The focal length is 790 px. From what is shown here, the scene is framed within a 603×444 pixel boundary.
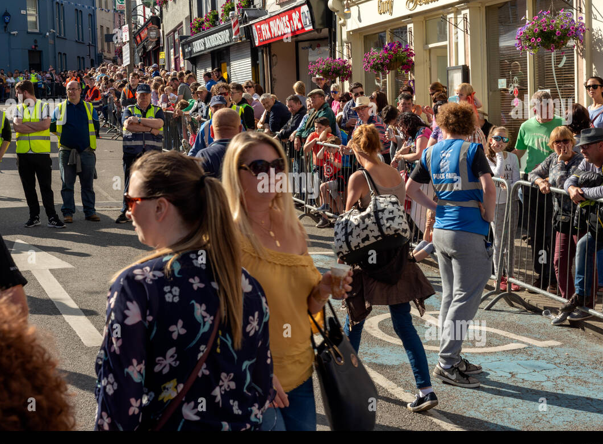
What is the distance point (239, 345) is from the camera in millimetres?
2396

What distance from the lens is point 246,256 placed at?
3.13 metres

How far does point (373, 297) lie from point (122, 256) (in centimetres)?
556

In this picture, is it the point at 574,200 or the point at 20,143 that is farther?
the point at 20,143

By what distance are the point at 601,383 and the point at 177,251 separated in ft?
14.2

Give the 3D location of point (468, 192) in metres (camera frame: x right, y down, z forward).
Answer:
(1.19, -0.21, 5.66)

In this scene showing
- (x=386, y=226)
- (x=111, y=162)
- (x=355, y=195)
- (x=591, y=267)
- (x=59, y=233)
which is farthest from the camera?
(x=111, y=162)

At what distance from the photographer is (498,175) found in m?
8.74

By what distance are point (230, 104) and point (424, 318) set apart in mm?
7807

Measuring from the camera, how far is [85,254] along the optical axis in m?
10.0

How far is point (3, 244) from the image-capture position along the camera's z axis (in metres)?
3.28

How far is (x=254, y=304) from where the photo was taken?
8.23 ft

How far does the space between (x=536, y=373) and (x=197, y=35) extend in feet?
96.0

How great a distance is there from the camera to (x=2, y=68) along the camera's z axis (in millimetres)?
52383

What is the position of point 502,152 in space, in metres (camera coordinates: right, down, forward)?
(2.26, -0.78, 8.90)

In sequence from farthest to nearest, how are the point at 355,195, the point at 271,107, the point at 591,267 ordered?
1. the point at 271,107
2. the point at 591,267
3. the point at 355,195

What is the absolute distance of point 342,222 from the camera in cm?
458

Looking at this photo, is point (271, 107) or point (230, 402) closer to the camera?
point (230, 402)

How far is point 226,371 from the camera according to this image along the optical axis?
7.75ft

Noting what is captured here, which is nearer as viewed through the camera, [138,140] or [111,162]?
[138,140]

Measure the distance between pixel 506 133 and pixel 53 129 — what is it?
6.82m

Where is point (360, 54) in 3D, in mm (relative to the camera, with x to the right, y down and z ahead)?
(1533, -4379, 20542)

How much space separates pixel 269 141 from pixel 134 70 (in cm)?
3230
